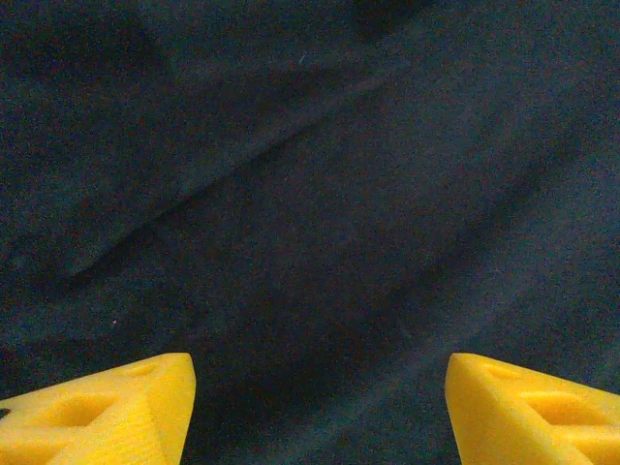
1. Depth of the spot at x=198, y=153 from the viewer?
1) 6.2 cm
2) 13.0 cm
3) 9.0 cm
2
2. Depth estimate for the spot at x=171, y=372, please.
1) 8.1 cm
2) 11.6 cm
1
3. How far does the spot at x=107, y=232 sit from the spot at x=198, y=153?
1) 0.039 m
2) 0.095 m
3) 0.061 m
1
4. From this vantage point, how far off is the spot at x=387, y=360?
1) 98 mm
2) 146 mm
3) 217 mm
2
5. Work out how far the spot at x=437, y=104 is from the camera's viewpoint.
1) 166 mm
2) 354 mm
1
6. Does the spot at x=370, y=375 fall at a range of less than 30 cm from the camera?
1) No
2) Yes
2
